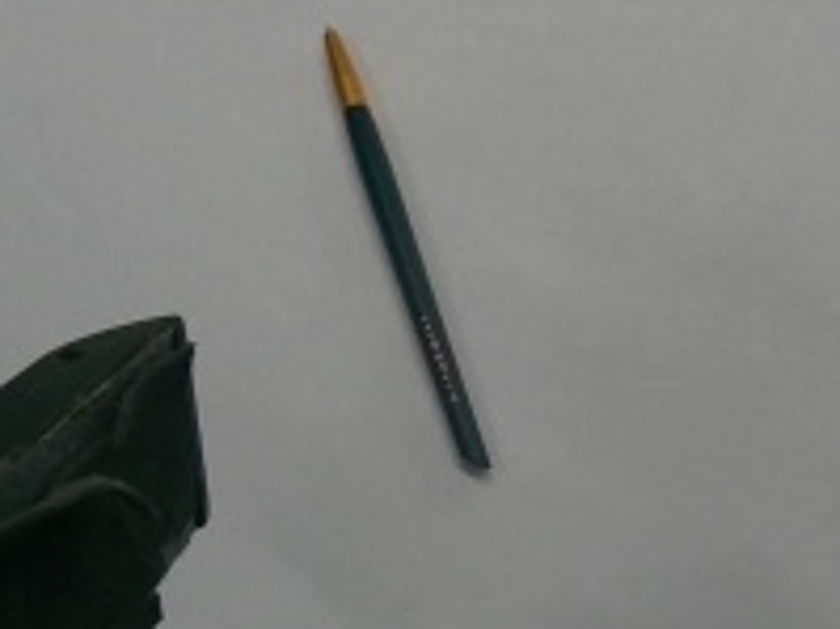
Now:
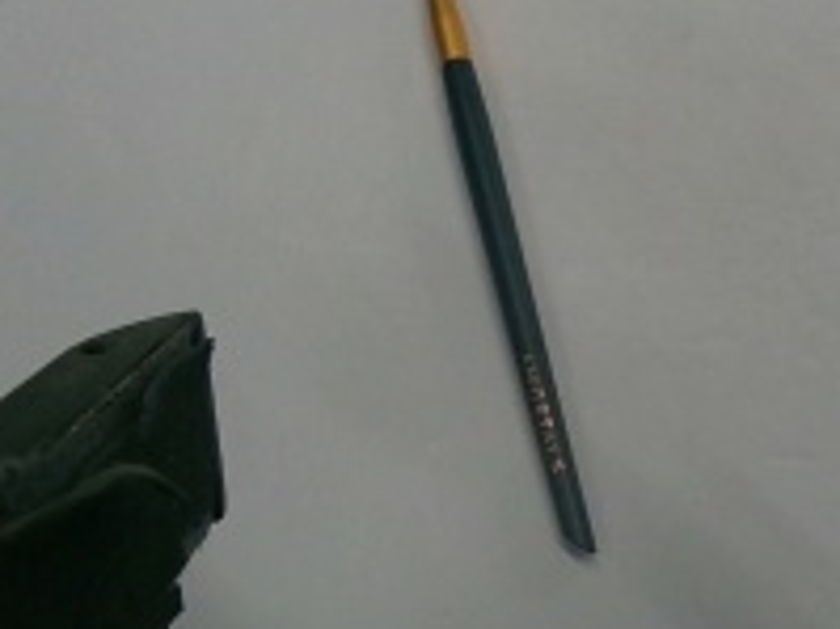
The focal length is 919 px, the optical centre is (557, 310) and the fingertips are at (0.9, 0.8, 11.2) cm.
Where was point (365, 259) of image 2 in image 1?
[280, 264]
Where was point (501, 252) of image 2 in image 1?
[398, 243]
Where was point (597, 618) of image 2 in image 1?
[494, 522]
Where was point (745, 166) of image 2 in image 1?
[605, 168]
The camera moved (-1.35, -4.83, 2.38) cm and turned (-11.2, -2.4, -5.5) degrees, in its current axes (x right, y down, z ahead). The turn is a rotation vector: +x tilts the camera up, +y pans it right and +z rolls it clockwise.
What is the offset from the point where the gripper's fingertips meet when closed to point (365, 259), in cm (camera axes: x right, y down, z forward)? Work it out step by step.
Match in image 1: (280, 264)
Lens distortion: small
Without the rotation = (280, 264) rotated by (11.2, 2.4, 5.5) degrees = (328, 56)
Disparity in y = 56 - 259 = -203 px
Pixels from centre = 56 - 310 = -254 px
Depth = (focal length · move down - pixels from centre · move ahead) / disparity = (919 · (-4.83) - (-254) · 2.38) / (-203) = (-4438.77 - (-604.52)) / (-203) = -3834.25 / (-203) = 18.9 cm
Right of the camera = (x - centre x) · depth / focal length = (365 - 557) · 18.9 / 919 = -3.9 cm
Down from the camera = (y - centre y) · depth / focal length = (259 - 310) · 18.9 / 919 = -1.0 cm
Offset = (right, down, depth) - fingertips = (-3.9, -1.0, 18.9) - (0.9, 0.8, 11.2) = (-4.8, -1.8, 7.7) cm
Would the fingertips close on that exact spot? no
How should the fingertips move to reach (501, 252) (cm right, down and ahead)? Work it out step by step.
Match in image 1: (398, 243)
Lens distortion: small
Without the rotation = (398, 243) rotated by (11.2, 2.4, 5.5) degrees = (449, 45)
Disparity in y = 45 - 252 = -207 px
Pixels from centre = 45 - 310 = -265 px
Depth = (focal length · move down - pixels from centre · move ahead) / disparity = (919 · (-4.83) - (-265) · 2.38) / (-207) = (-4438.77 - (-630.7)) / (-207) = -3808.07 / (-207) = 18.4 cm
Right of the camera = (x - centre x) · depth / focal length = (501 - 557) · 18.4 / 919 = -1.1 cm
Down from the camera = (y - centre y) · depth / focal length = (252 - 310) · 18.4 / 919 = -1.2 cm
Offset = (right, down, depth) - fingertips = (-1.1, -1.2, 18.4) - (0.9, 0.8, 11.2) = (-2.0, -2.0, 7.2) cm
Would the fingertips close on that exact spot? no
